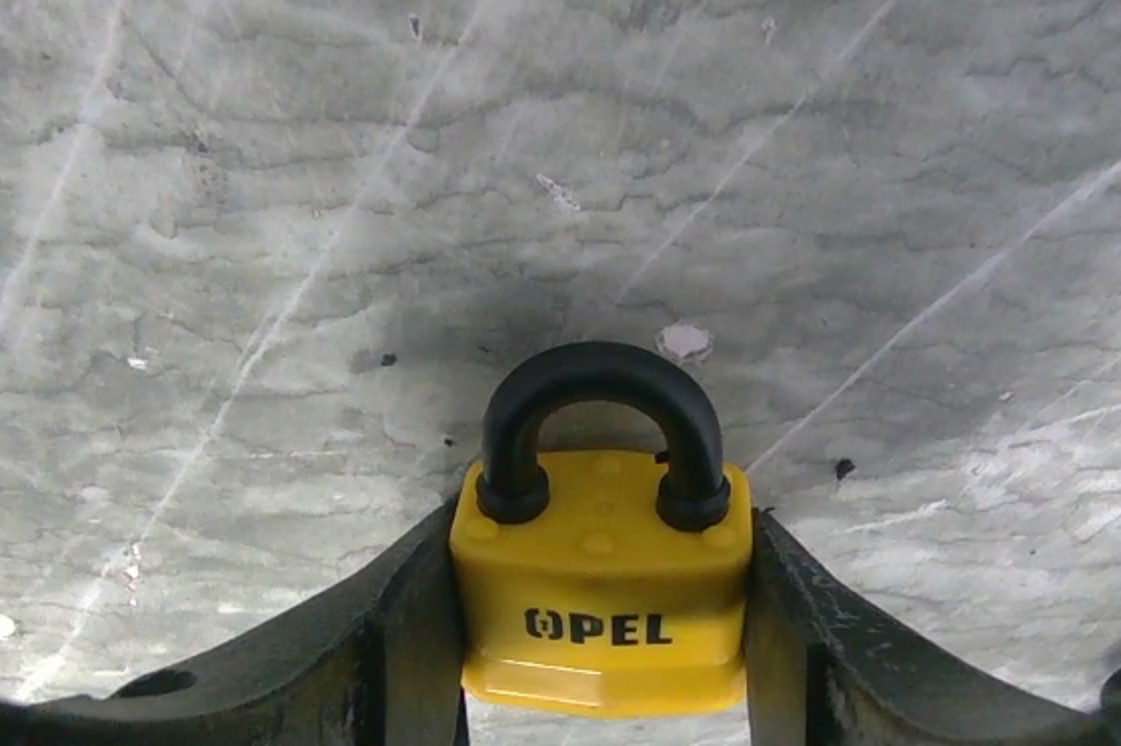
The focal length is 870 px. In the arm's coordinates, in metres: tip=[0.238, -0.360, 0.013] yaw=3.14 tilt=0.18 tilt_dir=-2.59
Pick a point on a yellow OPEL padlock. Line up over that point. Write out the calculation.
Yellow OPEL padlock: at (603, 535)
Spot straight below the gripper: (611, 522)
Error right in the picture ~ -0.003 m
Error up in the picture ~ 0.017 m
Picture right, in the arm's axes = (cos(yaw), sin(yaw)) = (cos(3.14), sin(3.14)) = (-1.000, 0.002)
Picture up, in the arm's axes = (-sin(yaw), cos(yaw)) = (-0.002, -1.000)
Move = error right * picture right + error up * picture up = -0.003 * (-1.000, 0.002) + 0.017 * (-0.002, -1.000) = (0.003, -0.017) m
Target = tip + move = (0.238, -0.360) + (0.003, -0.017) = (0.241, -0.377) m
Distance to move = sqrt(0.003**2 + (-0.017)**2) = 0.017 m
Lined up before the move (within 0.02 m)? 0.017 < 0.02, so yes
